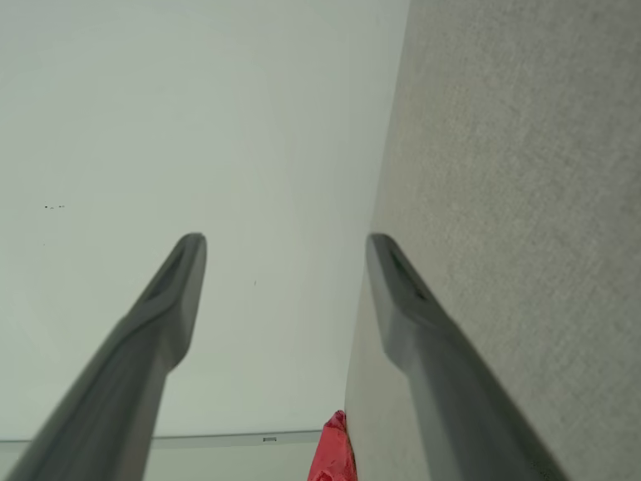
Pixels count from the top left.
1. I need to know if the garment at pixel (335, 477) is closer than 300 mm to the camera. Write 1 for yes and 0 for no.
0
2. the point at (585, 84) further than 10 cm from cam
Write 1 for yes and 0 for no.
1
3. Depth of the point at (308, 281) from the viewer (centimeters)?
83.6 cm
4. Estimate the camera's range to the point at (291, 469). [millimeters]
1144 mm
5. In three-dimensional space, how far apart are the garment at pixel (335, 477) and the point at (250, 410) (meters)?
0.579 m
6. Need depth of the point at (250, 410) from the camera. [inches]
44.0 in
